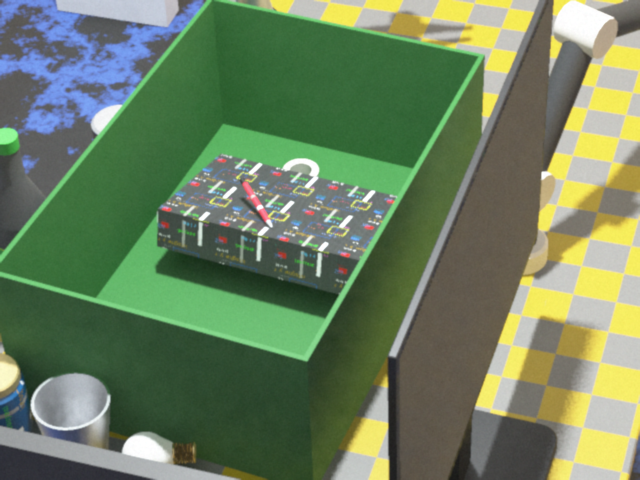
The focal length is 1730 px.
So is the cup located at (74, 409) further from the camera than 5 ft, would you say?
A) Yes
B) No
A)
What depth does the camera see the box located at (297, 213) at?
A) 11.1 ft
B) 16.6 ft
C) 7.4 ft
C)
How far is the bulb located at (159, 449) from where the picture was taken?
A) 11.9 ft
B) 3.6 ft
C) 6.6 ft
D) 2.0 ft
C)
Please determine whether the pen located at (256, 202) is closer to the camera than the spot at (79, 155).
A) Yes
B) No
A)
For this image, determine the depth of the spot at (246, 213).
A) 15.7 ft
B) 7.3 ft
B)
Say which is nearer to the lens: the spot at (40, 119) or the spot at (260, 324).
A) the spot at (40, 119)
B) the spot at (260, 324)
B)
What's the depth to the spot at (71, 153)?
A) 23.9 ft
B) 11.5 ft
B)
